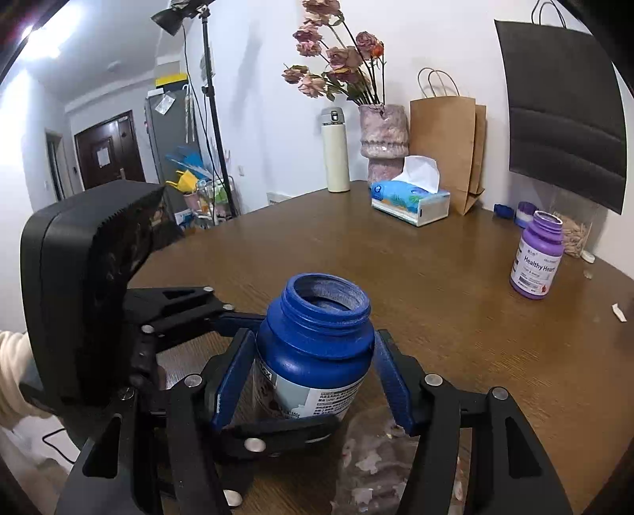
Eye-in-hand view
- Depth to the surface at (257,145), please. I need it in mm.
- Maybe 1268 millimetres.
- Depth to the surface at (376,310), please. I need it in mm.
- Maybe 244 millimetres.
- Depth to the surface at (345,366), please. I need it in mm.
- Maybe 100 millimetres.
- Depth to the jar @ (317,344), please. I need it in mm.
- Maybe 98 millimetres.
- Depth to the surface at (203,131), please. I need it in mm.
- Maybe 2093 millimetres.
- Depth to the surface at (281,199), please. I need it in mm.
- Maybe 1290 millimetres.
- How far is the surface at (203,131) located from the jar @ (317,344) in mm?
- 2758 millimetres or so.
